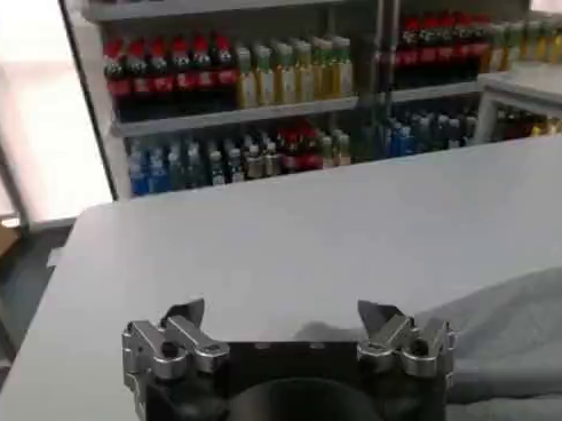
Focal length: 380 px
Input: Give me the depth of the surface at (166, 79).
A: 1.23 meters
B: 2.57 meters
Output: A
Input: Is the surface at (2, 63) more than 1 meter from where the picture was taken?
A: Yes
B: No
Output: A
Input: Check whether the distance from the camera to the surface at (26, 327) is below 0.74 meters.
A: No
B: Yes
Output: A
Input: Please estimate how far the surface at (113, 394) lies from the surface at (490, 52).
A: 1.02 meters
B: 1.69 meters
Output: B
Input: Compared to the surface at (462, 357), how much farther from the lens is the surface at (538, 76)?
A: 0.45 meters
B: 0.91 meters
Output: B
